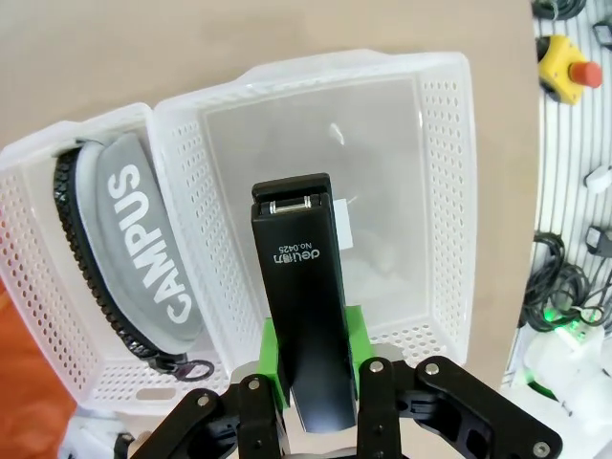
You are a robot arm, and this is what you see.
### Depth to pixel 84,178, please. Report lengths in m. Round it. Tell me briefly.
About 0.21 metres from the camera.

### Quick one: depth of the pouch @ 139,252? Report lengths in m. Round it. Tell me briefly.
0.27 metres.

### For this photo, is pixel 528,372 or pixel 551,305 closer to the camera? Tell me briefly.
pixel 551,305

